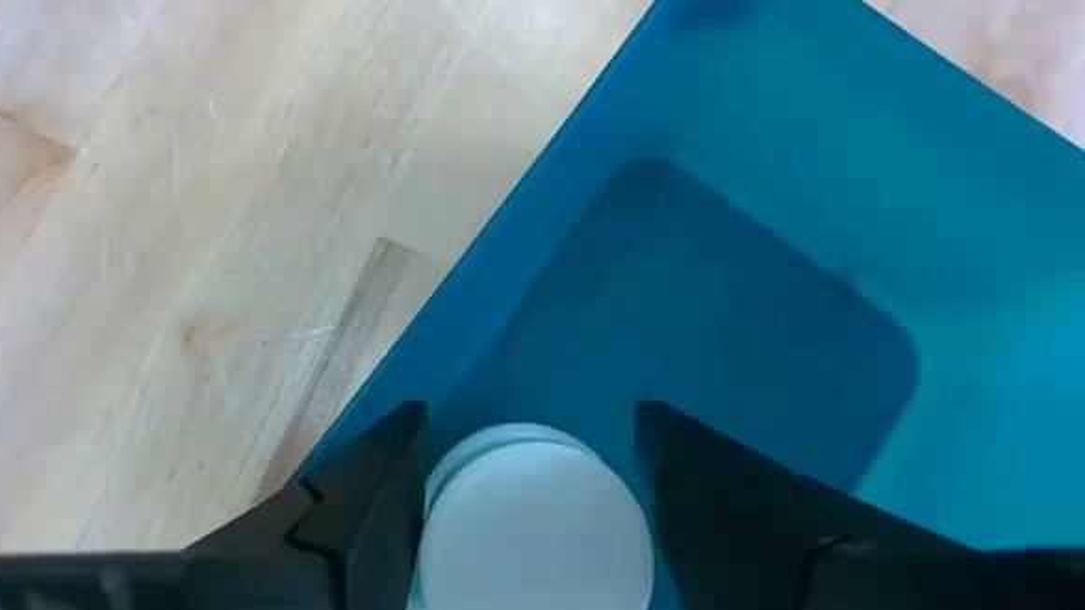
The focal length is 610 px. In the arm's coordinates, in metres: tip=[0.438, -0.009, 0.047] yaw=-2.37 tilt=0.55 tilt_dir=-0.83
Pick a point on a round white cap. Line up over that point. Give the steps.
Round white cap: at (535, 562)
Where the gripper would land: (544, 434)
Offset right in the image ≈ -0.005 m
Offset up in the image ≈ -0.017 m
Image right, in the arm's axes = (cos(yaw), sin(yaw)) = (cos(-2.37), sin(-2.37)) = (-0.717, -0.697)
Image up, in the arm's axes = (-sin(yaw), cos(yaw)) = (0.697, -0.717)
Move = offset right × image right + offset up × image up = -0.005 × (-0.717, -0.697) + (-0.017) × (0.697, -0.717) = (-0.008, 0.016) m
New position = tip + move = (0.438, -0.009) + (-0.008, 0.016) = (0.430, 0.007) m
Length of the move = √((-0.008)² + 0.016²) = 0.018 m
Lined up before the move (within 0.02 m)? 0.018 < 0.02, so yes
